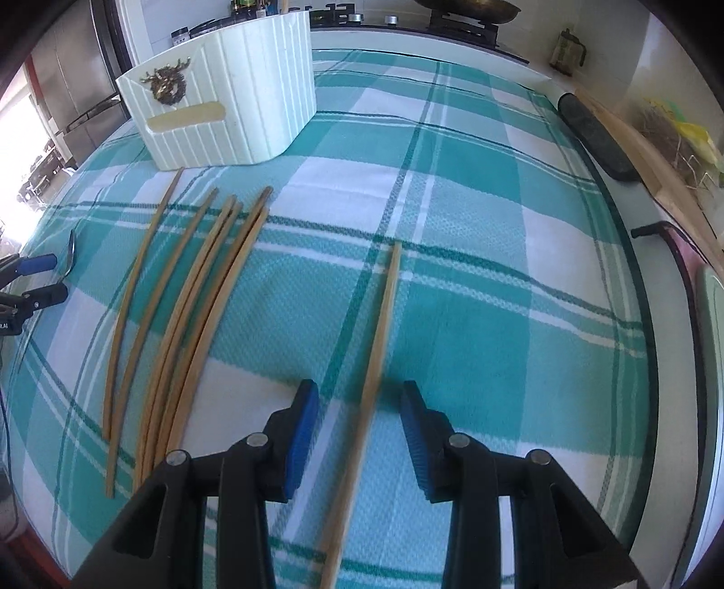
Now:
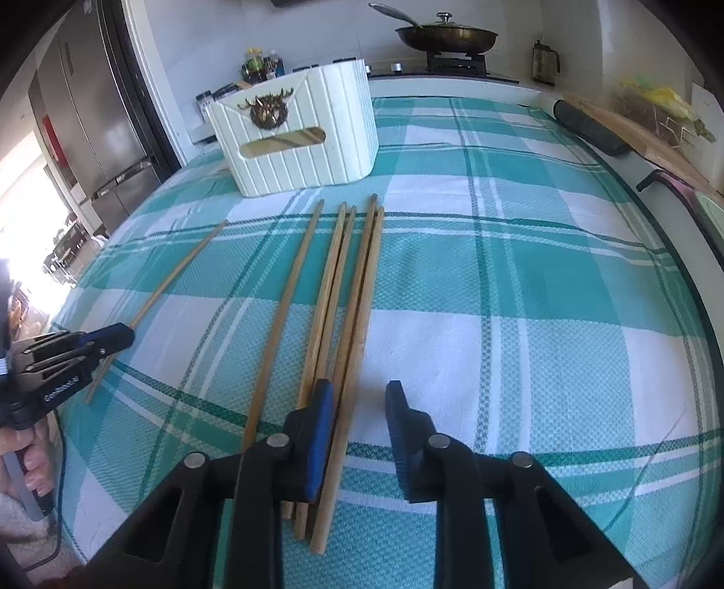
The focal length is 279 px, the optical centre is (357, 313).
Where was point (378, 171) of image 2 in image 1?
[296, 148]
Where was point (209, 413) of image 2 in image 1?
[89, 427]
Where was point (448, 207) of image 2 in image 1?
[348, 216]
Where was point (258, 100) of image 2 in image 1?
[157, 73]
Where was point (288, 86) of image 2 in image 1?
[185, 56]
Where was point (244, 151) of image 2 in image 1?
[151, 124]
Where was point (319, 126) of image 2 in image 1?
[218, 101]
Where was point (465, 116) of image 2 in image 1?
[447, 85]
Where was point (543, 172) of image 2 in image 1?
[511, 177]
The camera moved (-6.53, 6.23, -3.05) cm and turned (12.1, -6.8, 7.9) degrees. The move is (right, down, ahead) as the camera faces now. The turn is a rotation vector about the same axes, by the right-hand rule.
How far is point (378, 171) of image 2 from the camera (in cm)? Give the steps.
Same point in image 1: (296, 148)
Lens distortion: too large to triangulate
Depth by eye ≈ 26.6 cm
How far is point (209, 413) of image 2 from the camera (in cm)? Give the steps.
Same point in image 1: (89, 427)
Lens distortion: too large to triangulate
Depth by eye ≈ 13.3 cm
